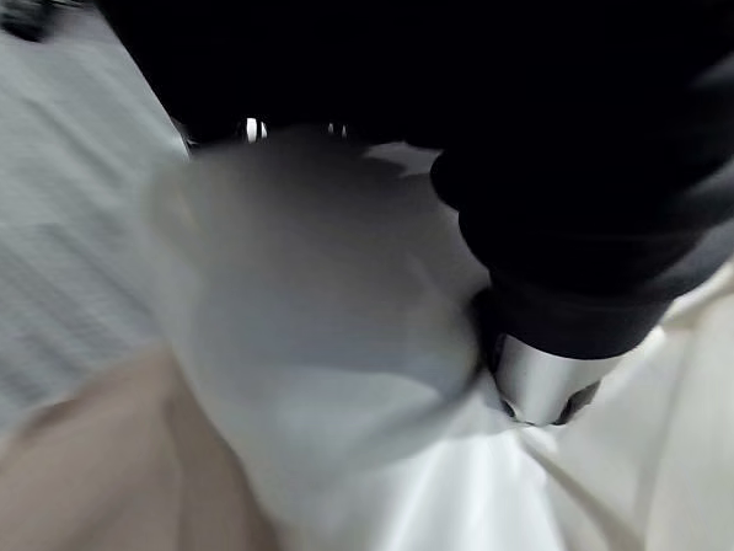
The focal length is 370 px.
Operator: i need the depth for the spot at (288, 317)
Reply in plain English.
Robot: It's 9.6 cm away.
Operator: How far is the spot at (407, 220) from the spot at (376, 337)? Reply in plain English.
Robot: I'd say 3.3 cm.
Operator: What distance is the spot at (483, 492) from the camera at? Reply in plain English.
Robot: I'd estimate 8.3 cm.
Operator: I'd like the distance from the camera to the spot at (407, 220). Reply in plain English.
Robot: That's 10.2 cm.
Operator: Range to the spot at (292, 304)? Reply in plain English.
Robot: Depth: 9.7 cm.
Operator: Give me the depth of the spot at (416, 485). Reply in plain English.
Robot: Its depth is about 8.3 cm.
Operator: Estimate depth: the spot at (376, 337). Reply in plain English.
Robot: Roughly 9.4 cm from the viewpoint.
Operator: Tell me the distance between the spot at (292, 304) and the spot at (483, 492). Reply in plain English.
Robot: Approximately 6.5 cm.
